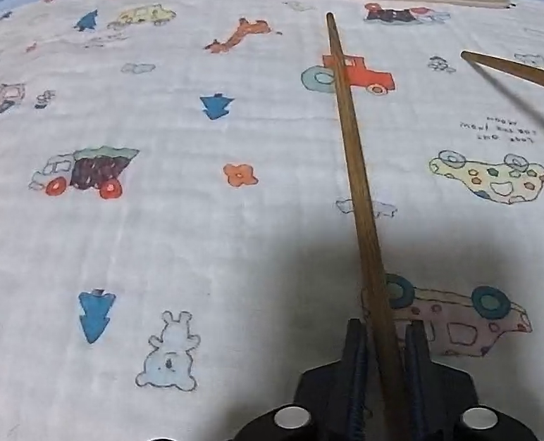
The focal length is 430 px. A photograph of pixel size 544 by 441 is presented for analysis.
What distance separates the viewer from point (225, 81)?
20.6 cm

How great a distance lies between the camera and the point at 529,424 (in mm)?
101

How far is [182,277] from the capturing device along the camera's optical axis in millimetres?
143

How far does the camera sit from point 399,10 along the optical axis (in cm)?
24.4

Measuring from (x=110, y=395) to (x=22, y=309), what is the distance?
0.051 metres

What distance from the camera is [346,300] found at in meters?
0.133

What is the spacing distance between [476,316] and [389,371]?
0.115ft

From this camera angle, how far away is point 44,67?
9.34 inches

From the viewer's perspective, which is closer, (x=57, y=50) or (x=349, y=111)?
(x=349, y=111)

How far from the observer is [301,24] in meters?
0.237

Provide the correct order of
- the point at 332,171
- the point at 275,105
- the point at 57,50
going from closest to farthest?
the point at 332,171 < the point at 275,105 < the point at 57,50

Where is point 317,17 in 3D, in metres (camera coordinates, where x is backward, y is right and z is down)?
(-0.243, 0.022, -0.123)

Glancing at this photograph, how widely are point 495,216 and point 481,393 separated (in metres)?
0.069

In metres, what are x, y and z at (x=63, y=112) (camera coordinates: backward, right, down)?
(-0.205, -0.113, -0.055)

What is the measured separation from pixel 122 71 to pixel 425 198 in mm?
174

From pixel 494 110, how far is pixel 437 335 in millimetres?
120

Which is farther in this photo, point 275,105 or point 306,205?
point 275,105

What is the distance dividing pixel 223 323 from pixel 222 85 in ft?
0.395

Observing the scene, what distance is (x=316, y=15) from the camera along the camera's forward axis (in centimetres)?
24.4

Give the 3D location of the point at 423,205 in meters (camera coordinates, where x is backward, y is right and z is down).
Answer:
(-0.152, 0.055, -0.006)

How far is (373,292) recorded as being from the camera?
0.134m

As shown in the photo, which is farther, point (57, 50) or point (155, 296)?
point (57, 50)

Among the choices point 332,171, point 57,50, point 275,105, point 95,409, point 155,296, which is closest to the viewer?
point 95,409
